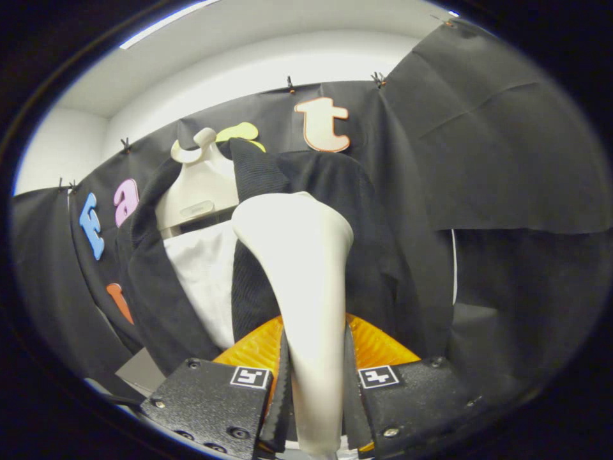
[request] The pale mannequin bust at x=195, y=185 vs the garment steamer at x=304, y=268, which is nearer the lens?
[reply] the garment steamer
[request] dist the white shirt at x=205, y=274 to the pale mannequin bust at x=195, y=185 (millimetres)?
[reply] about 123 millimetres
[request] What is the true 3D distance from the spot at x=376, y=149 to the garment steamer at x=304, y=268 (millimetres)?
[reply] about 726 millimetres
